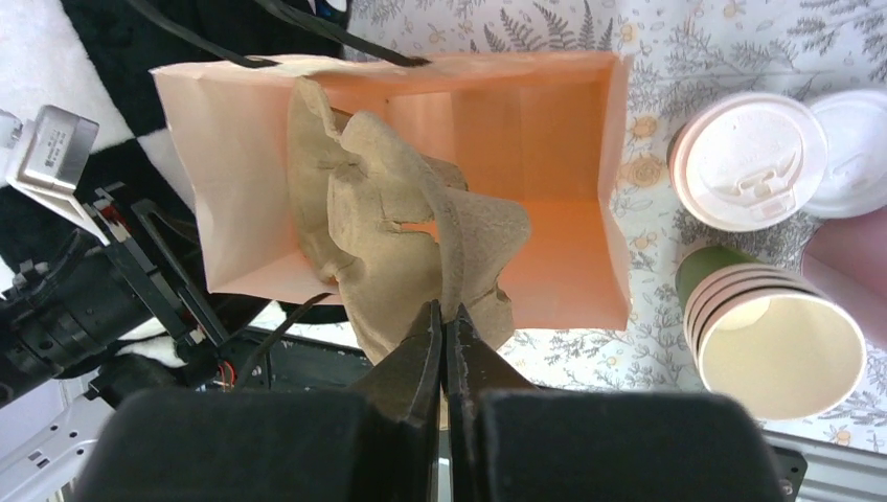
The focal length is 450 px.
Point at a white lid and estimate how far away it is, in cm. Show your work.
Position in the image: (747, 164)
Endpoints: (719, 101), (780, 222)
Span in pixels = √((780 − 719)² + (222 − 101)²) = 136 px
Physical span ≈ 8.7 cm
Distance = focal length × physical span ÷ span in pixels = 450 × 8.7 ÷ 136 = 28.8 cm
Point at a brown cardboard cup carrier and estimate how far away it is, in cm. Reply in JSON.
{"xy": [543, 130], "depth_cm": 37.7}
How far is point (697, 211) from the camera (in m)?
0.31
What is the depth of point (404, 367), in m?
0.09
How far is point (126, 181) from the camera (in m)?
0.38
